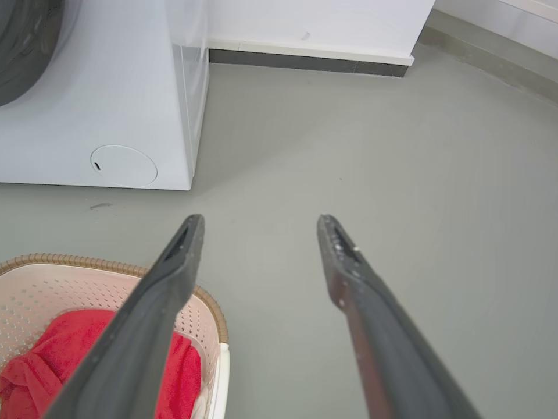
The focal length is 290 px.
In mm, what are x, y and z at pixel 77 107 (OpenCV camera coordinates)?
(-304, -154, 405)

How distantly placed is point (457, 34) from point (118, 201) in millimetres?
1425

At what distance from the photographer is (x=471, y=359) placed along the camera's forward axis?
50.4cm

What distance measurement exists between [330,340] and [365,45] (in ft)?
2.98

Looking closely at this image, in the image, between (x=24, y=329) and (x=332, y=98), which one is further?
(x=332, y=98)

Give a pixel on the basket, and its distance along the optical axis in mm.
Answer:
(59, 286), 375 mm

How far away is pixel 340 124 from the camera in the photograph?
86.3cm

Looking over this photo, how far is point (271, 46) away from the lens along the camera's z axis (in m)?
0.93

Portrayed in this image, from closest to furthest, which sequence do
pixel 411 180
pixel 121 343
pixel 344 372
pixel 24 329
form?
pixel 121 343 → pixel 24 329 → pixel 344 372 → pixel 411 180

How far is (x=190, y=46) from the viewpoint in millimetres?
499

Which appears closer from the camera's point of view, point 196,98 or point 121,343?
point 121,343

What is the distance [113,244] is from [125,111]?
10.23 inches

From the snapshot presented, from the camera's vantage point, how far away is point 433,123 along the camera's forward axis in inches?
36.78

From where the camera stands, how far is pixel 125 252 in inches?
20.77

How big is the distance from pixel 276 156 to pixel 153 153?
33.2 cm

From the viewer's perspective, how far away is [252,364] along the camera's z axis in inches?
17.73

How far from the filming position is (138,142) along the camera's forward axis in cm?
47.3

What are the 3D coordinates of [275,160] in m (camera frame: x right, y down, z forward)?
(-0.010, -0.125, 0.736)

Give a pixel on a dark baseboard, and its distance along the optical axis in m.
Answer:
(308, 59), 0.975 m
